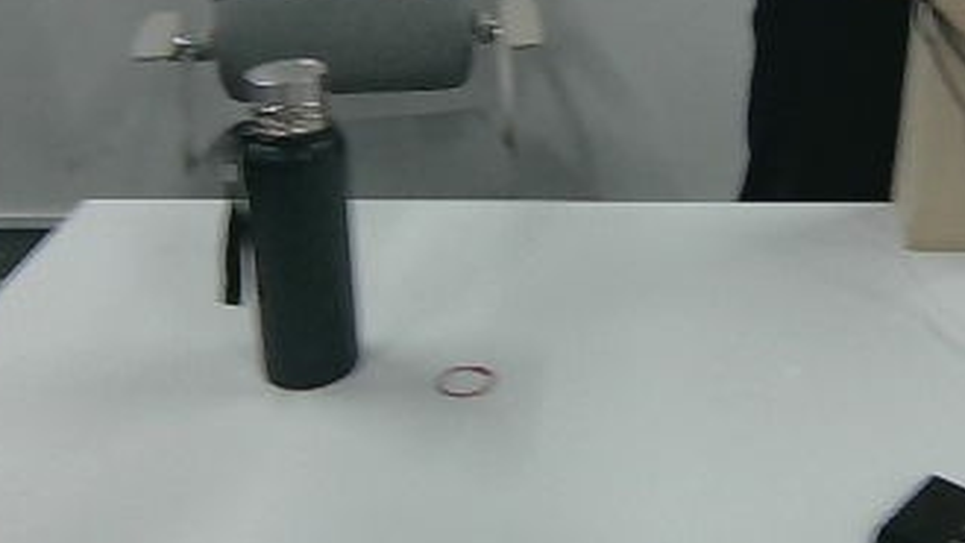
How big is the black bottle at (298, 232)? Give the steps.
True size ≈ 20.5 cm
Opposite edges: (284, 60), (311, 384)
Apparent size = √((311 − 284)² + (384 − 60)²) = 325 px
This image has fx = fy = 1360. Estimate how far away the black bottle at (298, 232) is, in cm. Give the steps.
Distance from the camera = focal length × true size / apparent size = 1360 × 20.5 / 325 = 85.8 cm
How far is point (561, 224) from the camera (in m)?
1.057
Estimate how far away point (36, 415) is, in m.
0.836
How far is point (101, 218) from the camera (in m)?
1.056
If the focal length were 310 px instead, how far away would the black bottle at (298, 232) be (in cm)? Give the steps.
Distance from the camera = focal length × true size / apparent size = 310 × 20.5 / 325 = 19.6 cm
